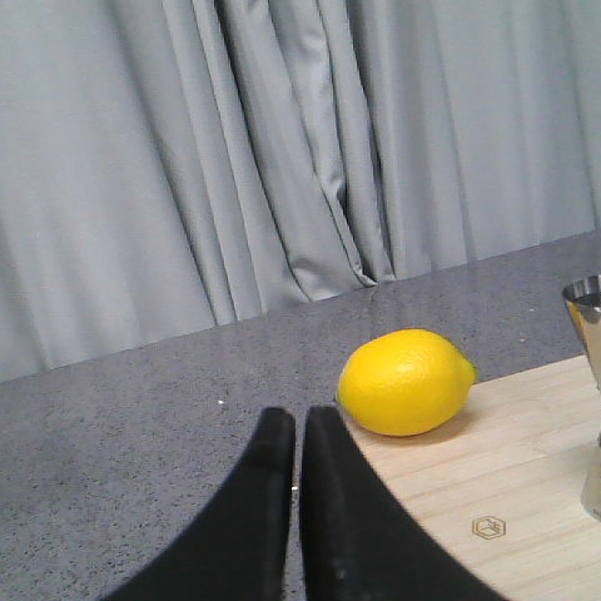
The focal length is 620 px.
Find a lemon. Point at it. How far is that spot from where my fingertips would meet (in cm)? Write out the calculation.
Where the fingertips would meet: at (297, 450), depth: about 11.6 cm
Lemon: at (408, 378), depth: about 37.6 cm
Ahead = object depth - fingertip depth = 37.6 - 11.6 = 26.0 cm
Right of the fingertips: about 6.7 cm
Down from the fingertips: about 3.0 cm
Straight-line distance = sqrt(ahead^2 + right^2 + down^2) = sqrt(26.0^2 + 6.7^2 + 3.0^2) = 27.0 cm
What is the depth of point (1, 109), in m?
0.656
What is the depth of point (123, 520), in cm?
40.9
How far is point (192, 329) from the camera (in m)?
0.731
